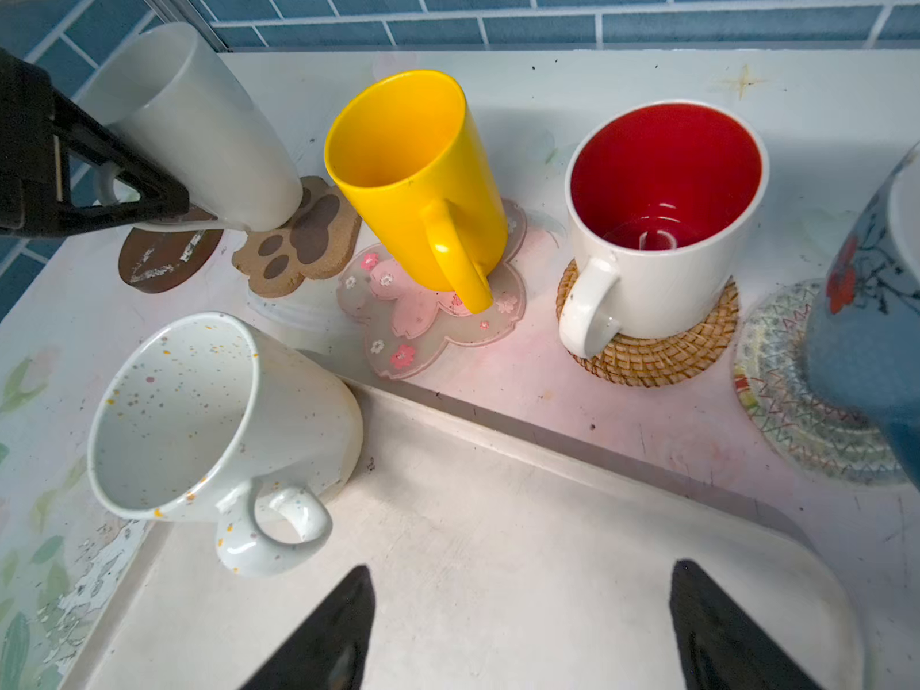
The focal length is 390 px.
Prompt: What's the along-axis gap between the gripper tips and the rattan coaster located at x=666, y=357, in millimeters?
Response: 141 millimeters.

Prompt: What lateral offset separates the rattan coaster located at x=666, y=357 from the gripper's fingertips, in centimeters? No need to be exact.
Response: 9 centimeters to the right.

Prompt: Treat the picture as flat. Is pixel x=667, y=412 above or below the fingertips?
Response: Above.

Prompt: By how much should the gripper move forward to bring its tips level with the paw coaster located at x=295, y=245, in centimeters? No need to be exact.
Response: 28 centimeters.

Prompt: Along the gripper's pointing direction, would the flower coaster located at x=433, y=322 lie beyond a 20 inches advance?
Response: No.

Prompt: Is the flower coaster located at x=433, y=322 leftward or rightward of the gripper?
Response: Left.

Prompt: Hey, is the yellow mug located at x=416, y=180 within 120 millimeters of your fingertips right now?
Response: No.

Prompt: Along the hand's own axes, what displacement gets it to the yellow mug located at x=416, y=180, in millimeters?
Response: 49 millimeters to the left; 76 millimeters up; 142 millimeters forward.

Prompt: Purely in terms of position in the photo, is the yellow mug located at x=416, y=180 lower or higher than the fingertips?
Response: Higher.

